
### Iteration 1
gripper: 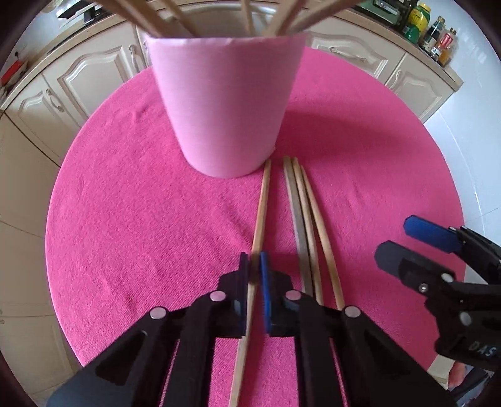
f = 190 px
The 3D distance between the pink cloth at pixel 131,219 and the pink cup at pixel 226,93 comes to 115 millimetres.
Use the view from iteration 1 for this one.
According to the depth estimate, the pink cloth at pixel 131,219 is 128 millimetres from the camera.
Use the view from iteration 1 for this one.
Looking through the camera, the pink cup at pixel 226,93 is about 71 millimetres away.

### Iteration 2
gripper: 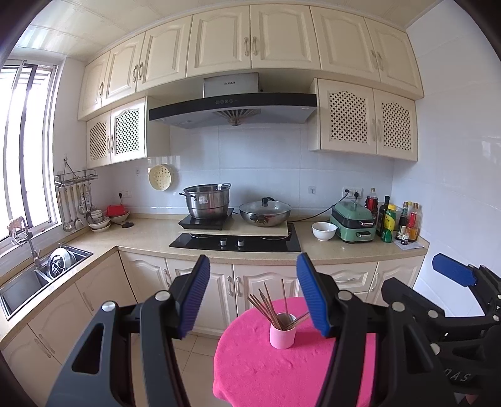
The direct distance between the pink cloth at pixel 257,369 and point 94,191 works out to 1803 millimetres.
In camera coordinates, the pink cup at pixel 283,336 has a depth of 479 millimetres.
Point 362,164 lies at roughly 1284 millimetres from the camera.
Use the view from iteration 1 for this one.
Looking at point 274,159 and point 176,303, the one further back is point 274,159.
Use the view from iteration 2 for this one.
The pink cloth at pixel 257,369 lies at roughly 426 millimetres from the camera.
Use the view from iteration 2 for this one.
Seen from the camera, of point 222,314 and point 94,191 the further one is point 94,191.
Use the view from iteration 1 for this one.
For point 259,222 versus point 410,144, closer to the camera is point 259,222.
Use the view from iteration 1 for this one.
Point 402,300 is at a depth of 124 millimetres.
